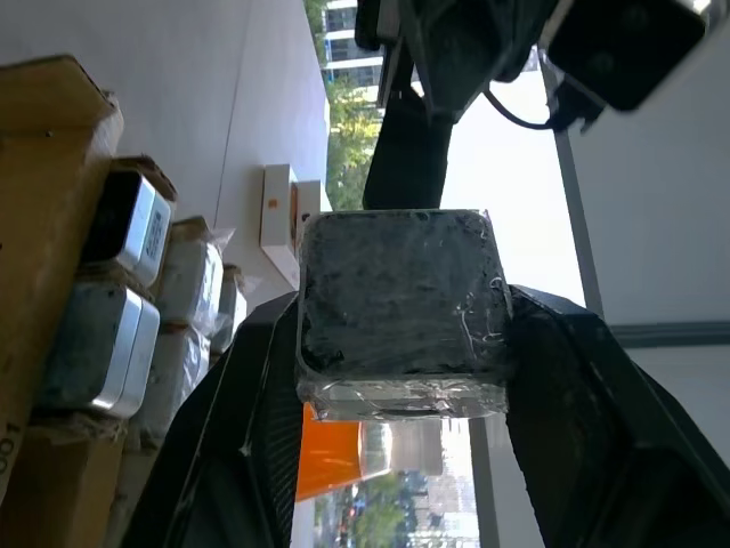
> does the camera sit more than 400 millimetres from the point at (178,291)
Yes or no?
no
> I want the one farther from the camera, the point at (431,243) or the point at (208,95).
the point at (208,95)
> Where along the depth axis is the point at (366,251), counting from the camera? Spell it out.
ninety-four millimetres
> Which of these two is further from the camera: the point at (50,282), the point at (491,344)?
the point at (50,282)
> If I'm looking through this camera, how far away is the point at (23,424)? Spell it out.
one hundred twenty-three millimetres
